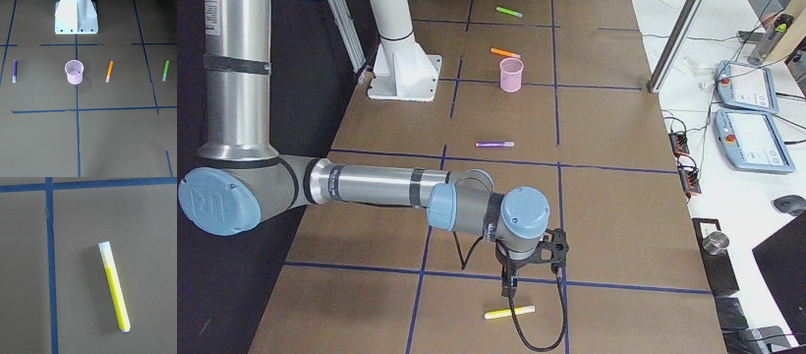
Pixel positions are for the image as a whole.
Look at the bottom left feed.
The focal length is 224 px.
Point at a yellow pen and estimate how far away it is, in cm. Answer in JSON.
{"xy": [114, 287], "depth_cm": 32.0}
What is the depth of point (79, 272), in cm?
33.0
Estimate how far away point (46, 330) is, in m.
0.339
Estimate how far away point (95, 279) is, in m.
0.329
